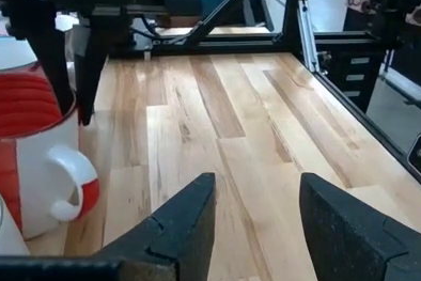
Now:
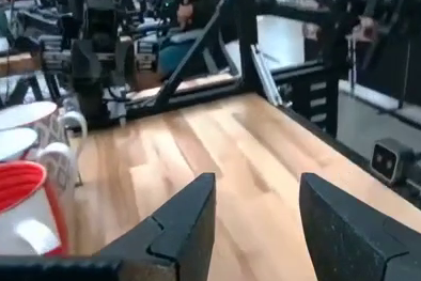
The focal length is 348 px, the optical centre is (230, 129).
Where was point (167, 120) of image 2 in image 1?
[194, 63]
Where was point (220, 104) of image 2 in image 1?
[253, 58]
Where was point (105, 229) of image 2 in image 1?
[110, 163]
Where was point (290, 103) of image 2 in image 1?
[325, 72]
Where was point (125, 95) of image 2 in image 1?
[154, 29]
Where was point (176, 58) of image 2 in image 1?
[215, 1]
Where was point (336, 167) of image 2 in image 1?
[366, 151]
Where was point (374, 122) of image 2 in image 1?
[400, 111]
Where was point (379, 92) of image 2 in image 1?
[412, 81]
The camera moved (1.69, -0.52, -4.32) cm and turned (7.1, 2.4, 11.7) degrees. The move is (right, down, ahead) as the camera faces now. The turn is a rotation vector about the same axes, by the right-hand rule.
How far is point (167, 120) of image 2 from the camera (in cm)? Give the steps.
In image 1: (194, 63)
Lens distortion: small
With the camera's turn undone = (194, 63) rotated by (-7.1, -2.4, -11.7) degrees = (172, 116)
Parallax in x = 172 − 167 = 5 px, too small to triangulate
Depth ≈ 73.3 cm
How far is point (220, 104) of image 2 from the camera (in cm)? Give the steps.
In image 1: (253, 58)
Lens distortion: small
With the camera's turn undone = (253, 58) rotated by (-7.1, -2.4, -11.7) degrees = (228, 100)
Parallax in x = 228 − 220 = 8 px, too small to triangulate
Depth ≈ 77.7 cm
